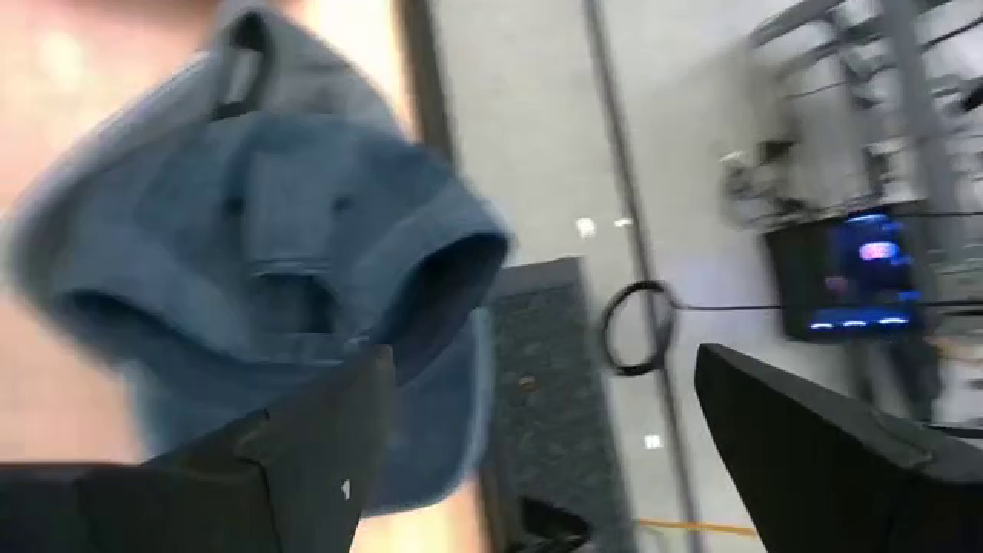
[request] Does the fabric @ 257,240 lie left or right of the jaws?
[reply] Left
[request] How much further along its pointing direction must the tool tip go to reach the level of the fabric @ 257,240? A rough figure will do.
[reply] 14 cm
